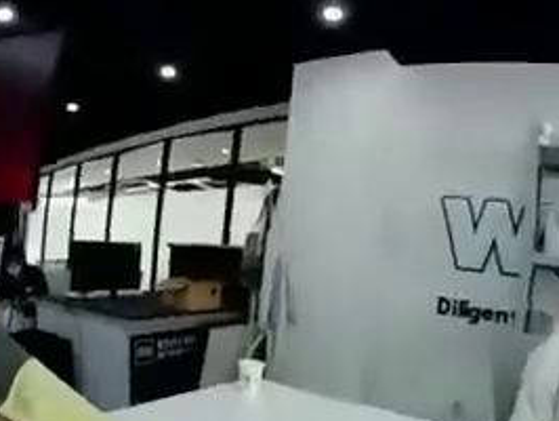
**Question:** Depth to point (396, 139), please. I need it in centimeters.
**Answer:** Point (396, 139) sits about 291.7 cm away.

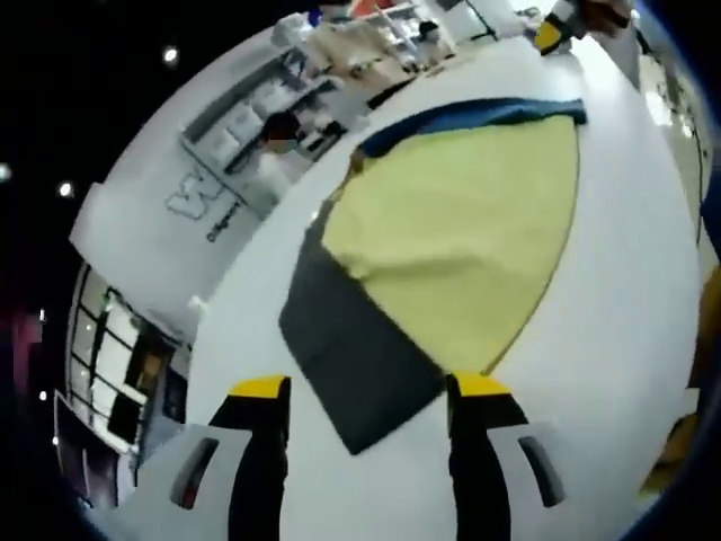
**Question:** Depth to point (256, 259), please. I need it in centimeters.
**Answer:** Point (256, 259) sits about 64.3 cm away.

